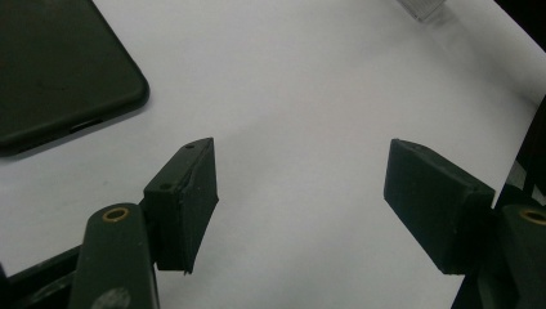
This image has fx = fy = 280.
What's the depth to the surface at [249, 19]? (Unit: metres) Approximately 0.217 m
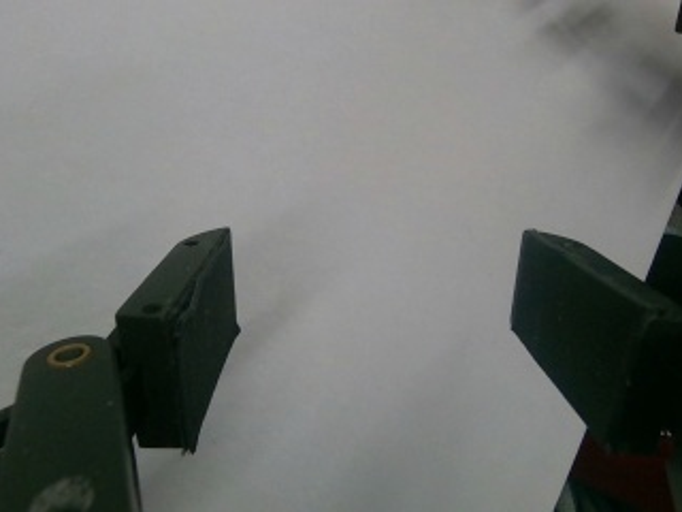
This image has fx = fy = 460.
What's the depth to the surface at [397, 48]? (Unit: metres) Approximately 0.240 m
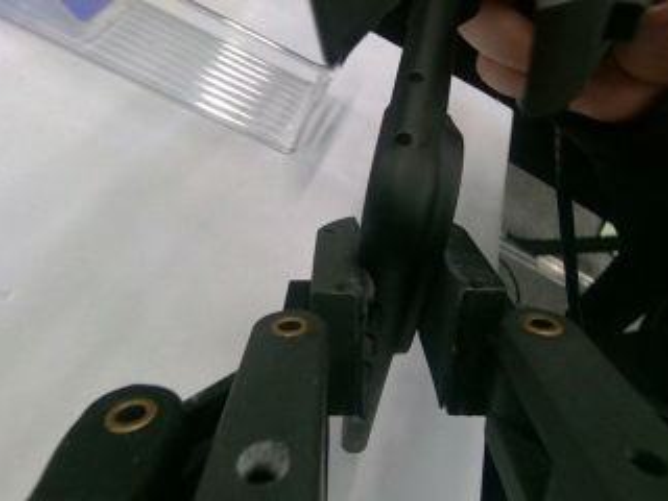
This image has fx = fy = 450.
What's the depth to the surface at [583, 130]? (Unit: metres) Approximately 0.210 m
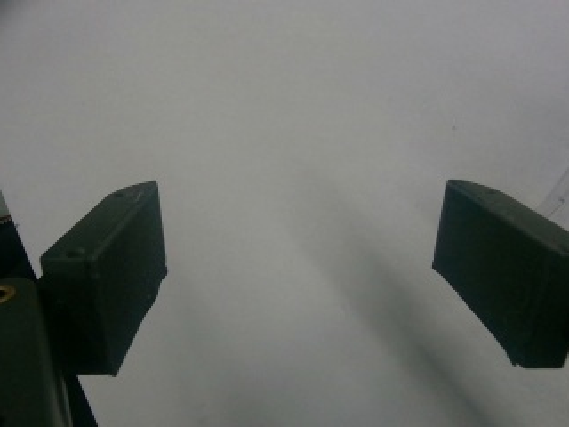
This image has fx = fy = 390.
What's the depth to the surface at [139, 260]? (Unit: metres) Approximately 0.087 m
